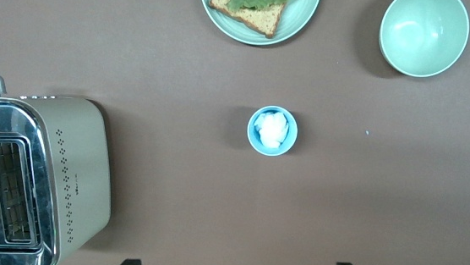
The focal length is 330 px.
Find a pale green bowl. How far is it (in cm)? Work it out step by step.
Location: (424, 24)
Endpoints: (379, 30), (468, 30)
Span in pixels = 468 - 379 = 89 px
Real span: about 13.2 cm
Depth = focal length * real span / span in pixels = 330 * 13.2 / 89 = 48.9 cm
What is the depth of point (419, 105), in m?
0.574
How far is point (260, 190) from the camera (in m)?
0.611
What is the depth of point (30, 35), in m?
0.572
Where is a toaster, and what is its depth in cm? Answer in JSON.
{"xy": [47, 154], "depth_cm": 42.8}
